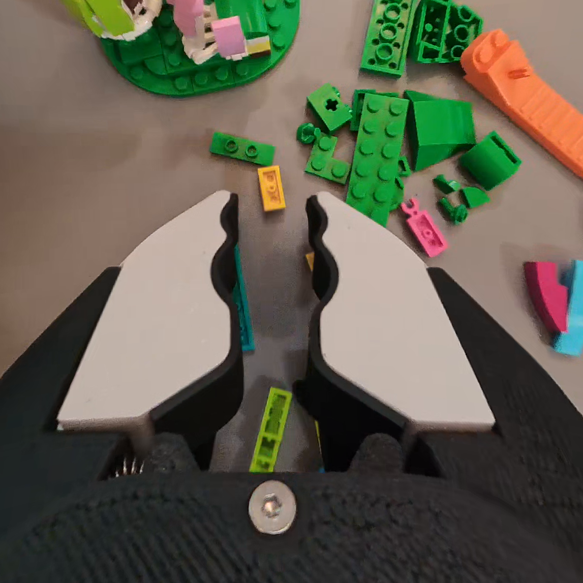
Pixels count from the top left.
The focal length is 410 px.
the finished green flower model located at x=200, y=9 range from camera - 10.9 cm
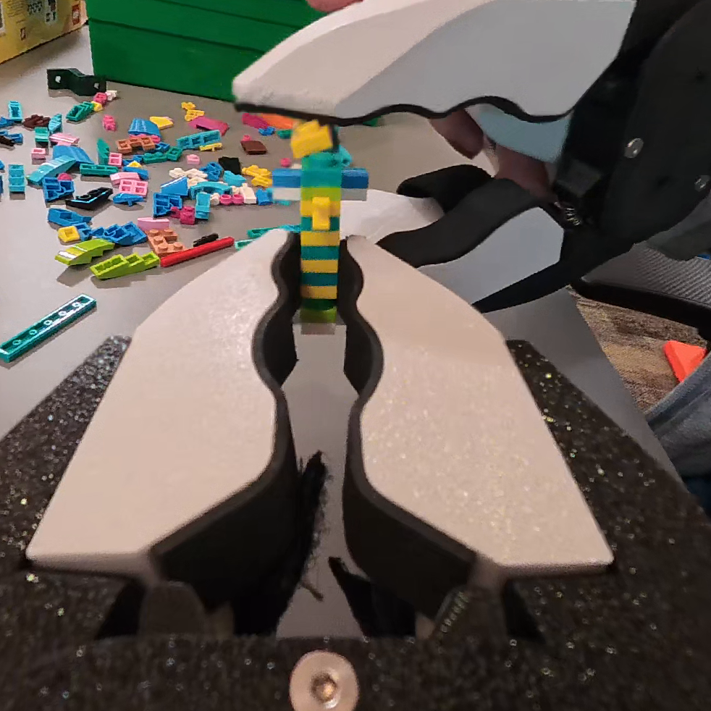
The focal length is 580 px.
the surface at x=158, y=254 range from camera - 29.1 cm
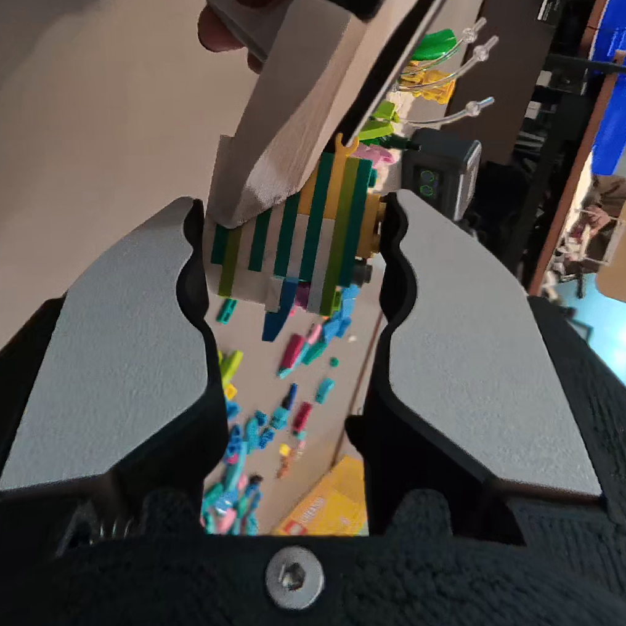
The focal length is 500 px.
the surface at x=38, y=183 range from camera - 14.9 cm
